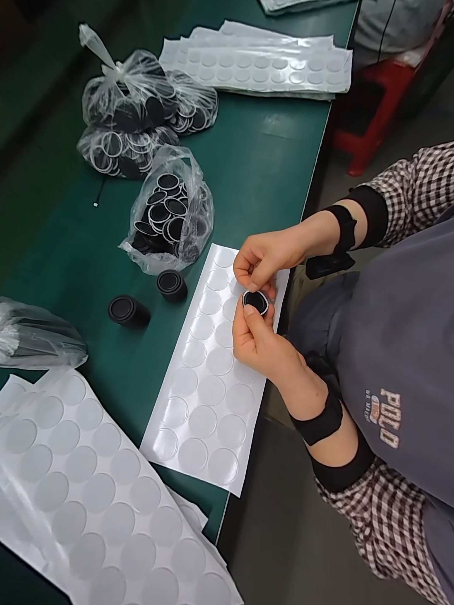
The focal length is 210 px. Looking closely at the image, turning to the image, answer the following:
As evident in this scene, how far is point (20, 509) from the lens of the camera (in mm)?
254

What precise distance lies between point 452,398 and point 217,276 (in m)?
0.290

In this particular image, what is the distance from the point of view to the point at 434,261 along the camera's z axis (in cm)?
19.8

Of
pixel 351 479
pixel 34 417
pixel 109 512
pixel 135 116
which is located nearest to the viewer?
pixel 351 479

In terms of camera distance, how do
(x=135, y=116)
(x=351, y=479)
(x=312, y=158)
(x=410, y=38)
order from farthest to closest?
(x=410, y=38) > (x=312, y=158) > (x=135, y=116) > (x=351, y=479)

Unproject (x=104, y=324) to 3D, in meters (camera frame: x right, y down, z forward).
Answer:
(-0.200, 0.036, 0.343)

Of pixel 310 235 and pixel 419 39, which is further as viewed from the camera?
pixel 419 39

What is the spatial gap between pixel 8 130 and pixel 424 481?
1169mm

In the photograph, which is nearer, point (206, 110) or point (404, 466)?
point (404, 466)

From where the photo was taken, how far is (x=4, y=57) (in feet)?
1.831

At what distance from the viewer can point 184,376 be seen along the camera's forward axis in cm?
30.6

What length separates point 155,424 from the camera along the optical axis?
0.284 meters

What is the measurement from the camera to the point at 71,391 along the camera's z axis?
0.294m

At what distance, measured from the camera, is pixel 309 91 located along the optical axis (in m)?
0.449

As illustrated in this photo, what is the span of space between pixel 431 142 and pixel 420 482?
2.018m

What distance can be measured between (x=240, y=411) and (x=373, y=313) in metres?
0.211

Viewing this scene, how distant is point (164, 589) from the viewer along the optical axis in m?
0.235

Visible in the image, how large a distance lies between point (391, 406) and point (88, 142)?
59.2 centimetres

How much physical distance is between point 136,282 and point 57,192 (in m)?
0.775

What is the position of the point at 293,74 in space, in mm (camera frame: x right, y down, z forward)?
(149, -506, 467)

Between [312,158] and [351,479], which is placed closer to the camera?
[351,479]

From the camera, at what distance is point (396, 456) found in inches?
7.29

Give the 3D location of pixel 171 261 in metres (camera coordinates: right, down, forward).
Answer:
(-0.090, -0.067, 0.341)
